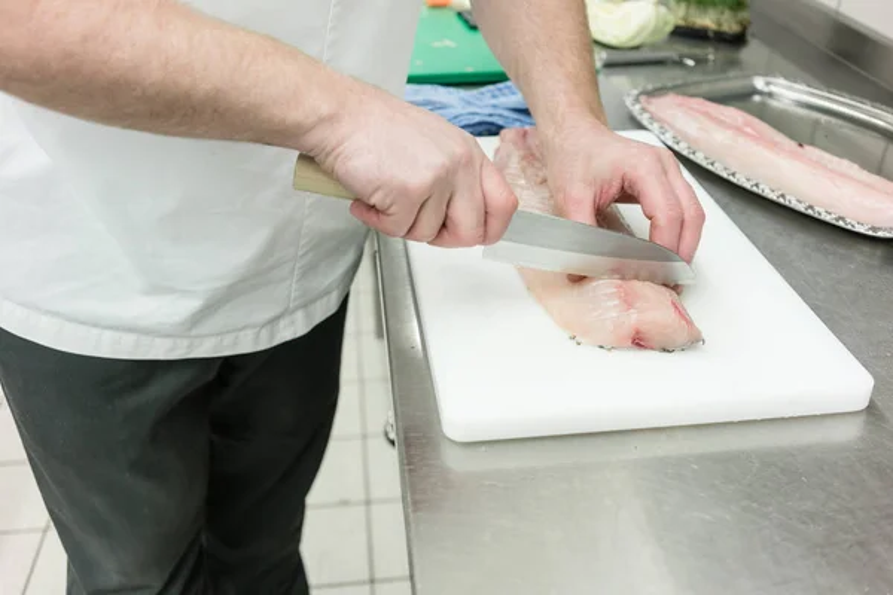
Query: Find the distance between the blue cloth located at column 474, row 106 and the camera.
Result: 50.8 inches from the camera.
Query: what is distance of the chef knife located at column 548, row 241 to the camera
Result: I'd estimate 36.3 inches.
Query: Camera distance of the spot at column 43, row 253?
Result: Depth: 35.9 inches.
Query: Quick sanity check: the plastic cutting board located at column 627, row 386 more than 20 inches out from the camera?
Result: Yep.
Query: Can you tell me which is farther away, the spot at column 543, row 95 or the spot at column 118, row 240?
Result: The spot at column 543, row 95 sits farther back.
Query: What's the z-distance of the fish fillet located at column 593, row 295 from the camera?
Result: Depth: 37.0 inches.
